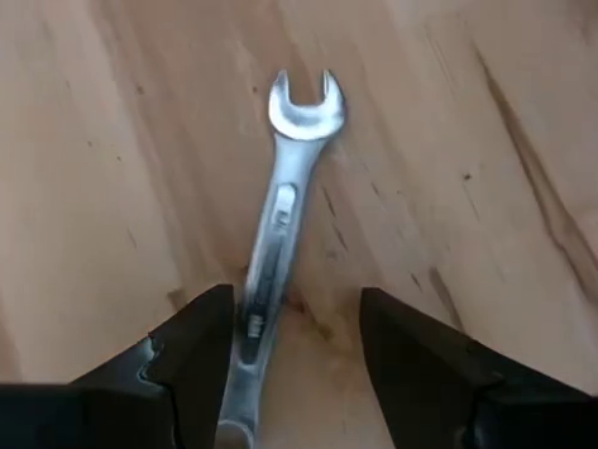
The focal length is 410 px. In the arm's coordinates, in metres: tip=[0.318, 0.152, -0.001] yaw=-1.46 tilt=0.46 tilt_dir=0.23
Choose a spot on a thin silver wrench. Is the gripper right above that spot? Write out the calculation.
Thin silver wrench: at (277, 215)
Spot straight below the gripper: (299, 297)
Gap right in the picture ≈ -0.006 m
Gap up in the picture ≈ 0.022 m
Picture right, in the arm's axes = (cos(yaw), sin(yaw)) = (cos(-1.46), sin(-1.46)) = (0.111, -0.994)
Picture up, in the arm's axes = (-sin(yaw), cos(yaw)) = (0.994, 0.111)
Move = gap right × picture right + gap up × picture up = -0.006 × (0.111, -0.994) + 0.022 × (0.994, 0.111) = (0.021, 0.008) m
New position = tip + move = (0.318, 0.152) + (0.021, 0.008) = (0.339, 0.160) m
Length of the move = √(0.021² + 0.008²) = 0.022 m
Lined up (within 0.02 m)? 0.022 ≥ 0.02, so no
